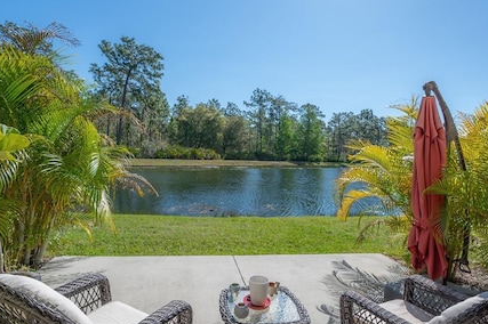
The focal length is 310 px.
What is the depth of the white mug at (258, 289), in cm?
183.7
